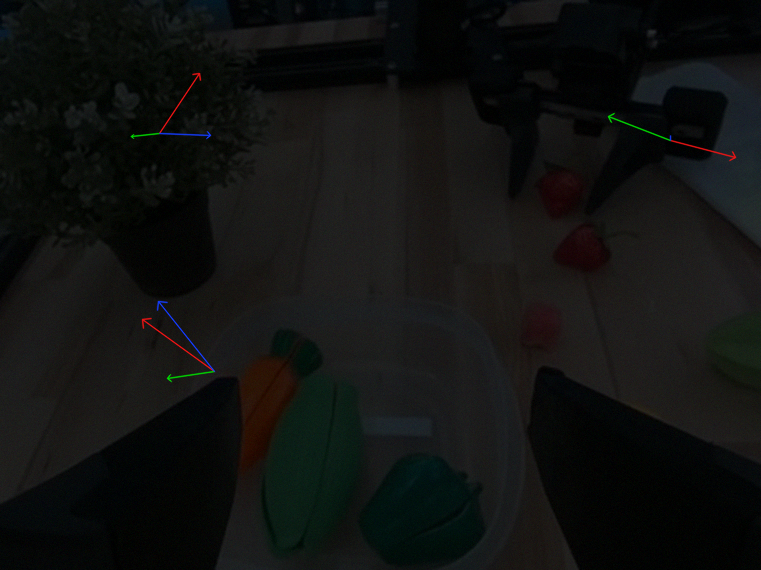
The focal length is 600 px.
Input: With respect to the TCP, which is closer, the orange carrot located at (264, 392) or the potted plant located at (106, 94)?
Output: orange carrot
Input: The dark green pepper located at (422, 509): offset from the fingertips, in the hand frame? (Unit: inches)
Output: right by 1.3 / down by 5.0 / forward by 4.9
